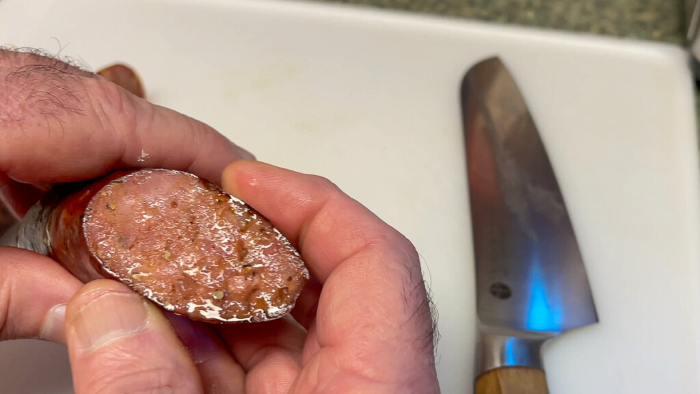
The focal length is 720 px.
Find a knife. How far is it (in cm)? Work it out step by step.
Pixel: (517, 237)
Endpoints: (495, 57), (534, 391)
Apparent span = sqrt((534 - 495)^2 + (391 - 57)^2) = 336 px
True span ≈ 18.5 cm
Depth = focal length * true span / apparent span = 720 * 18.5 / 336 = 39.6 cm
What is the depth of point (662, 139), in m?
0.466
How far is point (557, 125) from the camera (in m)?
0.475
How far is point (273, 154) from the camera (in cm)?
46.4
